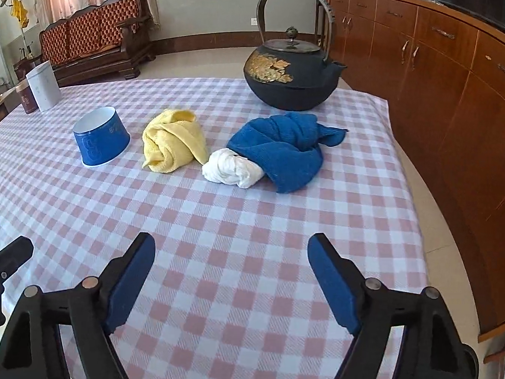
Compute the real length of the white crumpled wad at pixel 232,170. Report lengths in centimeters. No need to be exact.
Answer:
5 centimeters
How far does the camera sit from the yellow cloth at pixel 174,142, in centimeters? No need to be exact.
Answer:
24 centimeters
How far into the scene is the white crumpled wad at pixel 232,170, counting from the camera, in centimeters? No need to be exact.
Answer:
21 centimeters
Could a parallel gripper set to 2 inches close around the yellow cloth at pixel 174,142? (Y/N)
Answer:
N
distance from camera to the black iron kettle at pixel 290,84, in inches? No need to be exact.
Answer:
11 inches
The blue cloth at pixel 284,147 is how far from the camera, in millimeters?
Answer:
218 millimeters
